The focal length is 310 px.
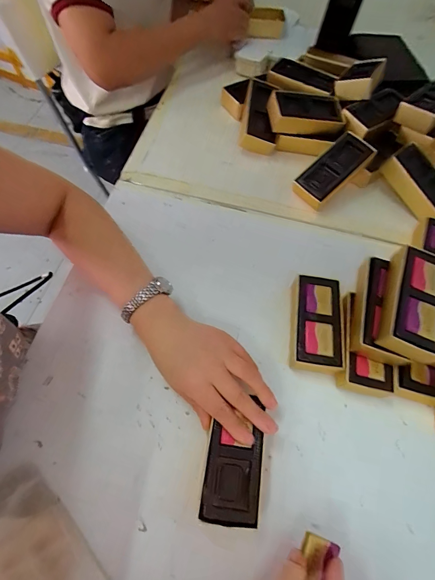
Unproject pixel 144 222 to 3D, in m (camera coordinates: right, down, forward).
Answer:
(-0.109, -0.102, 0.468)

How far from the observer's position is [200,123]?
605 mm

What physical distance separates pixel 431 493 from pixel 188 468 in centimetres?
25.1

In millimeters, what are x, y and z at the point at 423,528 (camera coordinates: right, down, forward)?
(203, 236, 308)

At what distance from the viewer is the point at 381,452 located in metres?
0.336

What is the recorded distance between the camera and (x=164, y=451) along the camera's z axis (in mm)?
324

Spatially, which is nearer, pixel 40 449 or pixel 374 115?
pixel 40 449

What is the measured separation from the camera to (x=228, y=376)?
312mm

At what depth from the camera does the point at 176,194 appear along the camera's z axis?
0.484 meters

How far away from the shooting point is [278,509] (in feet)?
1.024

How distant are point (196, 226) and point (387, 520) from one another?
41.1 cm

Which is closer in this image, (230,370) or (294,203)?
(230,370)

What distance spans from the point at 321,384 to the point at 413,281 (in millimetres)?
150

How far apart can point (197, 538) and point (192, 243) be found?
0.342 meters

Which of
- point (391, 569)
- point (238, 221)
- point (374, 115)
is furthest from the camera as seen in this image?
point (374, 115)

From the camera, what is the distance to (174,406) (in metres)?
0.342

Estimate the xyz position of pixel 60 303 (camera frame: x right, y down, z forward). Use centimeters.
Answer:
(-19.7, 1.7, 39.1)

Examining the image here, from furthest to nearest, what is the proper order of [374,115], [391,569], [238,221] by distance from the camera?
[374,115] → [238,221] → [391,569]

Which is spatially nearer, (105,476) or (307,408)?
(105,476)

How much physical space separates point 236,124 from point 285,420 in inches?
19.81

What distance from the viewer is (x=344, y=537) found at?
304 mm

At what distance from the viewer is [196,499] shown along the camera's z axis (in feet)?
1.000

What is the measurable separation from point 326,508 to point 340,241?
0.338 meters
